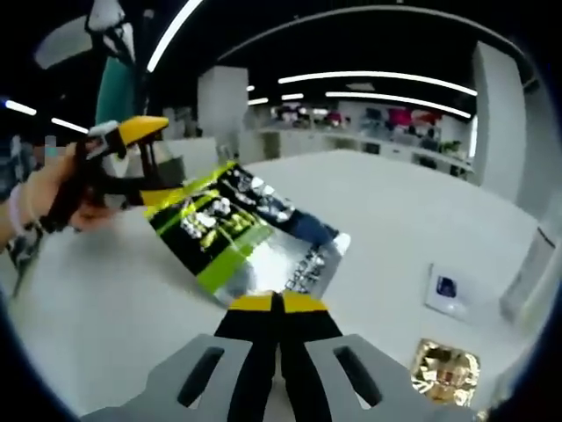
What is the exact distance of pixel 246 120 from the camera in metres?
3.683

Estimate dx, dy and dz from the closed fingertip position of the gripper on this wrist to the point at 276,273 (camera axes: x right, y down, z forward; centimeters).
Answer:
(-1.4, -1.3, -0.9)

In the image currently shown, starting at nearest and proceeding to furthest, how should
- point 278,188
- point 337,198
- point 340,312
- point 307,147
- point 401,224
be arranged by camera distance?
1. point 340,312
2. point 401,224
3. point 337,198
4. point 278,188
5. point 307,147

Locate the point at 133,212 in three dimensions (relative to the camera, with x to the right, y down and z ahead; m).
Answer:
(-0.248, 0.004, 0.244)

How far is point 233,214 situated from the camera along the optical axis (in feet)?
0.419

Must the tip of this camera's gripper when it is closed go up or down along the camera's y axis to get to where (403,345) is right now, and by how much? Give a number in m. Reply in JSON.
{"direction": "down", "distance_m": 0.030}

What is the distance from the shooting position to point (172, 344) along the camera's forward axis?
0.261 ft

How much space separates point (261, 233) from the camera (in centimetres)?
12.7

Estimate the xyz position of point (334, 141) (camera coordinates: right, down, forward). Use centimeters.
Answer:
(74.2, -93.6, 235.6)

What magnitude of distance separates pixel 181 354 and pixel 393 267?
0.170 metres

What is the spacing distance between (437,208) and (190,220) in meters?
0.372

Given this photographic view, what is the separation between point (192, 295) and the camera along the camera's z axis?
0.119 metres

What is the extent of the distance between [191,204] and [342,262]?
0.432 ft

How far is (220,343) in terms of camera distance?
0.056 metres

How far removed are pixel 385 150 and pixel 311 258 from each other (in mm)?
2192

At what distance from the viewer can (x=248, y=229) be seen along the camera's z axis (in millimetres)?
127

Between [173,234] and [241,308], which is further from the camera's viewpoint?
[173,234]

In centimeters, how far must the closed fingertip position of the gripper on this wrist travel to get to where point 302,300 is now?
3.3

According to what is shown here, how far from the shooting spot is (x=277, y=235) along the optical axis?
0.425 feet

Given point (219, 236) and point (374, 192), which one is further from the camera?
point (374, 192)

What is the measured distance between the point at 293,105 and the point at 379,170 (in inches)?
170.87

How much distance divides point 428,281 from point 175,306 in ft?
0.687

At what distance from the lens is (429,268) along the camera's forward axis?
0.431 ft

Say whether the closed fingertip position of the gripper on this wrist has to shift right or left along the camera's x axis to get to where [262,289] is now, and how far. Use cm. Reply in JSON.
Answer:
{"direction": "left", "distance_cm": 2.3}

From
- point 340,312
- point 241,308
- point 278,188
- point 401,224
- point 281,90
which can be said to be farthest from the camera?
point 281,90

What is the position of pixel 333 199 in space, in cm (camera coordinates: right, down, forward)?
(8.4, -1.6, 28.3)
